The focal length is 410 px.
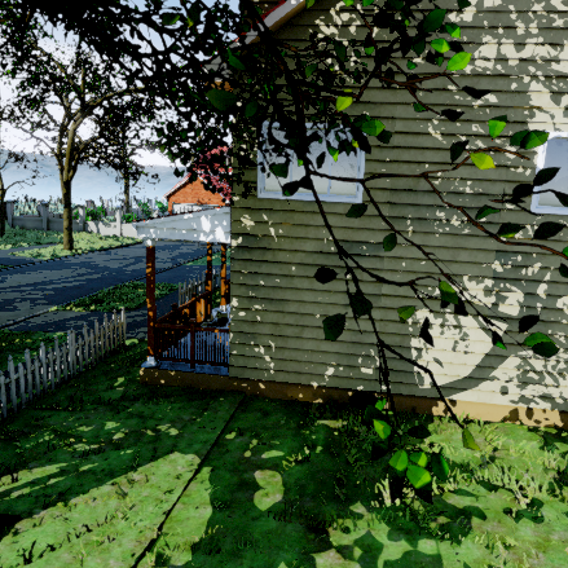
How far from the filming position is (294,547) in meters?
5.12

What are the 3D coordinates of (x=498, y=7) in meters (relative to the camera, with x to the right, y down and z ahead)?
(3.58, -4.62, 6.43)

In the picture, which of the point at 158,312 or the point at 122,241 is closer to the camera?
the point at 158,312

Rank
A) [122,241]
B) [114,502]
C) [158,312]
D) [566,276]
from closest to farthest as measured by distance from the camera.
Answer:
[566,276] → [114,502] → [158,312] → [122,241]

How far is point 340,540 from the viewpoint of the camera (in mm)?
5216

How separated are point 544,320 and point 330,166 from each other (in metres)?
4.91

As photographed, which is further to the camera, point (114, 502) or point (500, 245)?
point (500, 245)

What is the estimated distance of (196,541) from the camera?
5.24 metres

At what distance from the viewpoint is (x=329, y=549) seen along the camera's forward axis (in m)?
5.09

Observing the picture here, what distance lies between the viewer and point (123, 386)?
924 centimetres

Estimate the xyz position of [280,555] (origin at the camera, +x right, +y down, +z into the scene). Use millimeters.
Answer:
(-21, 3199, 5024)

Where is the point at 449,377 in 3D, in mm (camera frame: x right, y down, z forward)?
(3263, 1819, 7892)

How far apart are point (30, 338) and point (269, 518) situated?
383 inches

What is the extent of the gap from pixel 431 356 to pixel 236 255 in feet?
14.1

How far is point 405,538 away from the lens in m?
5.21

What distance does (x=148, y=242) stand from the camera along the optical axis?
345 inches

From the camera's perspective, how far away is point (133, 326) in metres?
13.3

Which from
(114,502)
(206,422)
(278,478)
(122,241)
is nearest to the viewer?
(114,502)

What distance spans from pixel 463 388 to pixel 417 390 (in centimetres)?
90

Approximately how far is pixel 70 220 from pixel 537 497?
94.3ft

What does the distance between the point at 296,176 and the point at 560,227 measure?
254 inches

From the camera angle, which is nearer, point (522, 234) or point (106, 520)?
point (106, 520)

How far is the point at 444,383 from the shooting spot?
7929 mm
